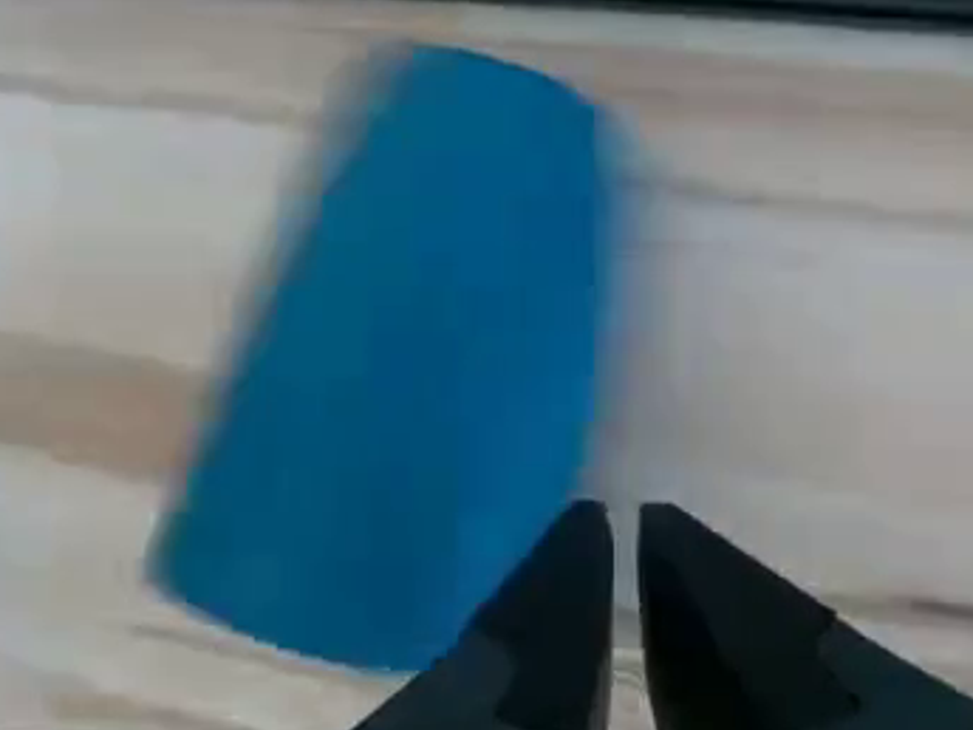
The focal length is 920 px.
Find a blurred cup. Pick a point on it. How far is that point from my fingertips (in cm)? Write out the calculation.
Where the fingertips would meet: at (632, 547), depth: about 10.9 cm
Blurred cup: at (408, 343), depth: about 16.3 cm
Ahead = object depth - fingertip depth = 16.3 - 10.9 = 5.4 cm
Right of the fingertips: about -3.4 cm
Down from the fingertips: about -2.7 cm
Distance = sqrt(ahead^2 + right^2 + down^2) = sqrt(5.4^2 + (-3.4)^2 + (-2.7)^2) = 6.9 cm
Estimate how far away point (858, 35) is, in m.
0.194
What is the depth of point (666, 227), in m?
0.208
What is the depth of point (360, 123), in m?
0.176
